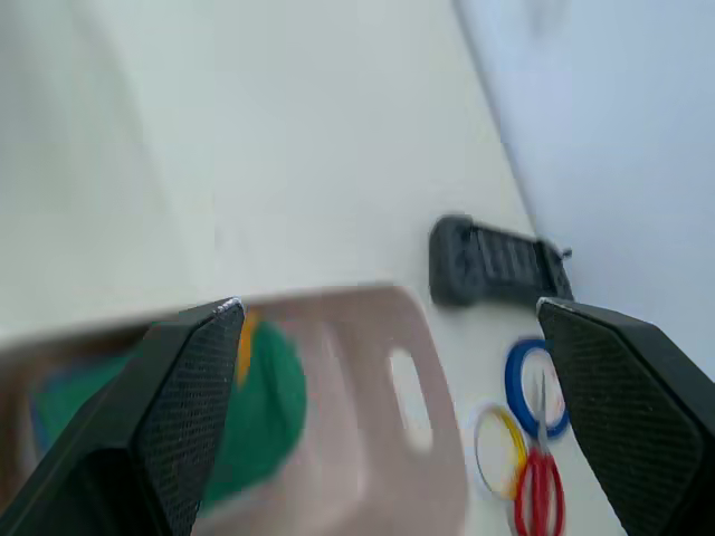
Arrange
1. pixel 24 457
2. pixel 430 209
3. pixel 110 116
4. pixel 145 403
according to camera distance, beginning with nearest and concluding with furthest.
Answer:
pixel 145 403, pixel 24 457, pixel 110 116, pixel 430 209

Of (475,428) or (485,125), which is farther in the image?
(485,125)

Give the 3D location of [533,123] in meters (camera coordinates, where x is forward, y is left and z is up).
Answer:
(0.558, -0.228, 0.183)

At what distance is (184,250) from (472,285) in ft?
0.77

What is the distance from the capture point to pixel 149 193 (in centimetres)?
27.4

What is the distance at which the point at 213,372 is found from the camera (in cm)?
8.4

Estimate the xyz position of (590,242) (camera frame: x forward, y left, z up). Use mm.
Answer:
(528, -285, 27)

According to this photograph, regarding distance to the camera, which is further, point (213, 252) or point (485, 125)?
point (485, 125)

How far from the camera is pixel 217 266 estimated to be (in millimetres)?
285

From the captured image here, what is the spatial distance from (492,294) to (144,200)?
11.60 inches

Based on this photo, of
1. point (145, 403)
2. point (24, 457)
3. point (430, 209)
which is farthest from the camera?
point (430, 209)

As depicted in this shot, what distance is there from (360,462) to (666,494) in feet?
0.80

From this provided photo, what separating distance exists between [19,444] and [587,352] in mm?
219

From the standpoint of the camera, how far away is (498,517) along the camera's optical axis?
345mm

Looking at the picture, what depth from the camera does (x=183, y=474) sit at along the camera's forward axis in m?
0.07

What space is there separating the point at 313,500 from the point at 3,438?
0.523 feet

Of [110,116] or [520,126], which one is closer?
[110,116]

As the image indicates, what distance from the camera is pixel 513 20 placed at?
555mm

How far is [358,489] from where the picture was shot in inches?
10.81

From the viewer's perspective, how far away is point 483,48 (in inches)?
23.12

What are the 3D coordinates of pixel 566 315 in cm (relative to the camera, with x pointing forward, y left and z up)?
(9.0, -4.4, -1.1)

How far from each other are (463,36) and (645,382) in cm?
60.7

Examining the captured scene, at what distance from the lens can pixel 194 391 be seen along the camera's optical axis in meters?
0.07
